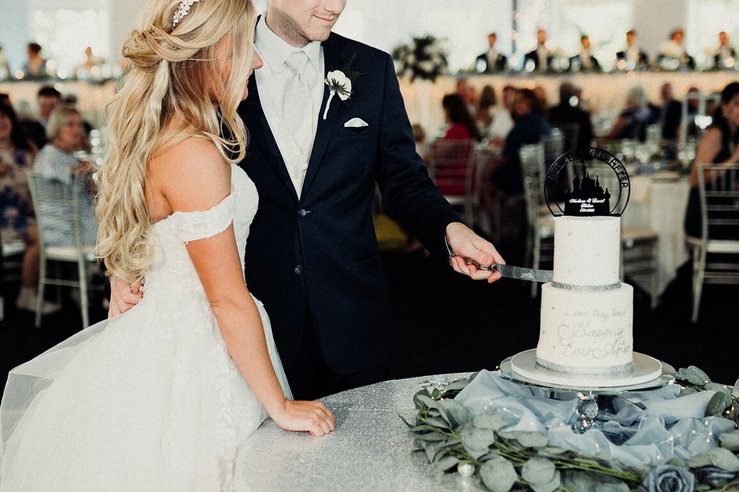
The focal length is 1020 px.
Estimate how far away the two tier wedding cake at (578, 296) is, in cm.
146.5
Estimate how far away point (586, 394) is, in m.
1.499
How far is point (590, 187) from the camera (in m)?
1.502
